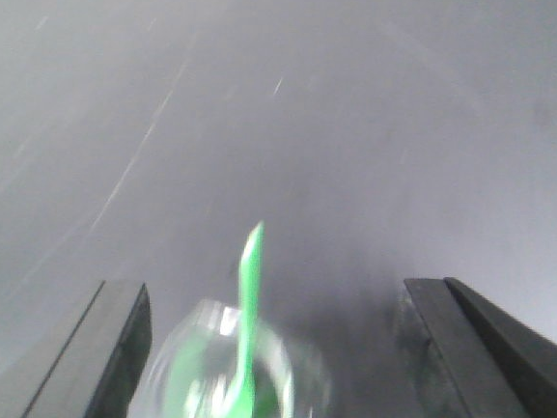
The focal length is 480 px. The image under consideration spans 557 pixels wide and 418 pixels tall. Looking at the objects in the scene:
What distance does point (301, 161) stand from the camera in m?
0.216

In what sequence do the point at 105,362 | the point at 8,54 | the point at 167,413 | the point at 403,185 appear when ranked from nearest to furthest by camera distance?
the point at 105,362
the point at 403,185
the point at 167,413
the point at 8,54

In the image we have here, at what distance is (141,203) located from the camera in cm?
24.0

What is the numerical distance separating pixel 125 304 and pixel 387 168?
134 mm

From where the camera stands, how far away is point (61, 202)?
260mm

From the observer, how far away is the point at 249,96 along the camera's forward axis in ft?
0.782

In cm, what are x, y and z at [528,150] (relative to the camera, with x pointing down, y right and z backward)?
(-2.7, 11.4, -21.9)

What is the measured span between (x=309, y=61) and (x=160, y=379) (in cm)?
16.2

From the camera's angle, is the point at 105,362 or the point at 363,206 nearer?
the point at 105,362

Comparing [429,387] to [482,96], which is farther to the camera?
[482,96]

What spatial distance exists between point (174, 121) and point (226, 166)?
0.146 ft

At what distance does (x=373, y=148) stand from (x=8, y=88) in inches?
9.69

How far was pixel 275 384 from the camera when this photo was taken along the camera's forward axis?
0.703 feet

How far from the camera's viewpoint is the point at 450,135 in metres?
0.208

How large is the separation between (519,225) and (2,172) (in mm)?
281

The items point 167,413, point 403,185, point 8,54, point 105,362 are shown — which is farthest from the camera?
point 8,54

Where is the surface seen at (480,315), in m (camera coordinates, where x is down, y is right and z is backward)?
(0.021, 0.039, -0.095)

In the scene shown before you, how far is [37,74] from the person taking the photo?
0.302 metres

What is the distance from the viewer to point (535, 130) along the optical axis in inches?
8.76

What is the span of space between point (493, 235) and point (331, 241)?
0.071 metres

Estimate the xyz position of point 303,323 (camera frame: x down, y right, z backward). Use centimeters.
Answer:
(5.2, 1.1, -21.9)

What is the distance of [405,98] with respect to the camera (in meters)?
0.209
